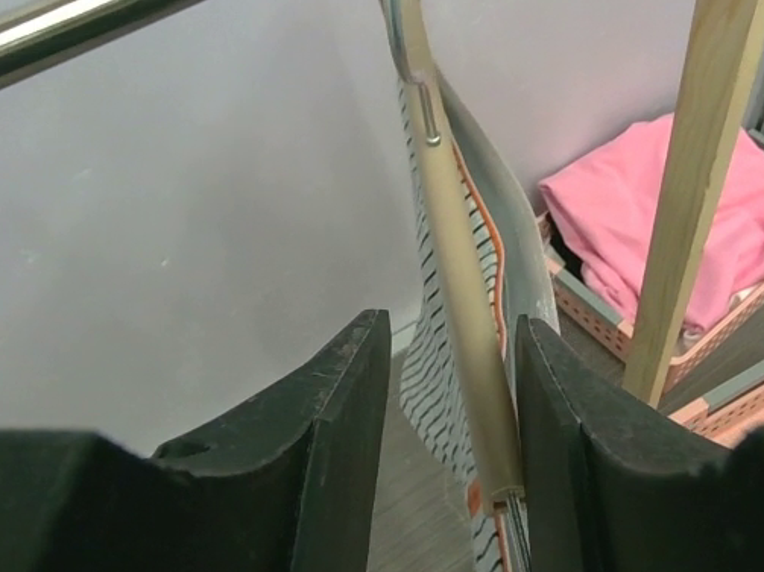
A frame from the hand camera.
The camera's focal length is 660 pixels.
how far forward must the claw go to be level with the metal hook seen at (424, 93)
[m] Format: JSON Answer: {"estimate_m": 0.067}
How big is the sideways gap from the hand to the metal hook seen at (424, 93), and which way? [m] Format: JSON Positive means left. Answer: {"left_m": 0.007}
